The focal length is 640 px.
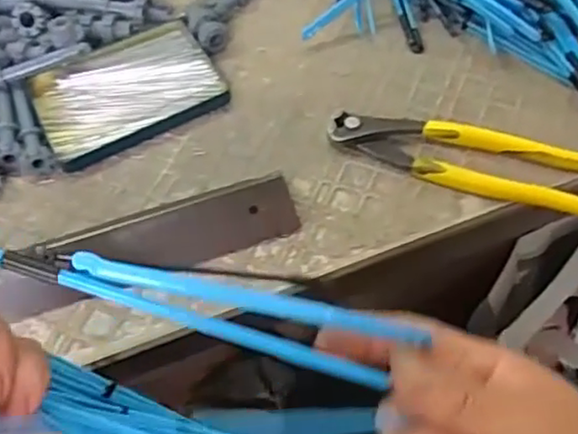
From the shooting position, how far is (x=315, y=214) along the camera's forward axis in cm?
40.1

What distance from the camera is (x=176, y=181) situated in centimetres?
42.4

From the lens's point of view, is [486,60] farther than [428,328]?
Yes

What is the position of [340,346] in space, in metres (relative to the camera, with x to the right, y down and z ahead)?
(0.022, 0.054, 0.271)

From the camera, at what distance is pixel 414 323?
0.875 ft

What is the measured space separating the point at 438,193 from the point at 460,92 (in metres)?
0.088

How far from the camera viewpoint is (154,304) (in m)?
0.249

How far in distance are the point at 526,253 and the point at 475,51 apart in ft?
1.093

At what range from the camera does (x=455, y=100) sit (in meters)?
0.444

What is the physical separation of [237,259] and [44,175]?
0.151 meters

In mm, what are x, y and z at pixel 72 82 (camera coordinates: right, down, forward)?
(-161, -101, 480)

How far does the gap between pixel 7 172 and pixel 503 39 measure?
14.01 inches

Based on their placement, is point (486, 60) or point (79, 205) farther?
point (486, 60)

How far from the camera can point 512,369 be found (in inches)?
10.03

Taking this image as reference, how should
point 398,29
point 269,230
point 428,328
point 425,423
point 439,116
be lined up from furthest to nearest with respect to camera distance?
point 398,29 → point 439,116 → point 269,230 → point 428,328 → point 425,423

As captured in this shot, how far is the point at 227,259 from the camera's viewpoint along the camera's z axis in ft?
1.286

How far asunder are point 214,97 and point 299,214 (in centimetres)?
11.5

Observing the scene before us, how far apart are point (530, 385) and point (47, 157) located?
1.080 ft

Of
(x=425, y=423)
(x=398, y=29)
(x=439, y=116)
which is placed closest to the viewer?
(x=425, y=423)

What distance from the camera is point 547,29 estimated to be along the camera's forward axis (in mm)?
440

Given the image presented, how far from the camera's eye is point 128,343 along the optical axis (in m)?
0.369

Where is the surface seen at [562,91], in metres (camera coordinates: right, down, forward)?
(0.188, -0.086, 0.442)
